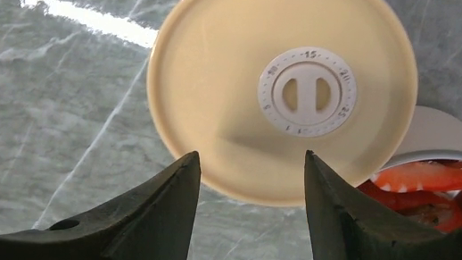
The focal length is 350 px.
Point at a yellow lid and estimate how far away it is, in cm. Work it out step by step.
Position in the image: (260, 9)
Endpoints: (155, 124), (405, 35)
Size in pixels = √((405 - 155)² + (124 - 35)²) = 265 px
Real size ≈ 11.3 cm
Depth = focal length × real size / size in pixels = 350 × 11.3 / 265 = 14.9 cm
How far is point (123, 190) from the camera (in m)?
0.277
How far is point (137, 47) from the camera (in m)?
0.221
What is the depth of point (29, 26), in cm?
21.9
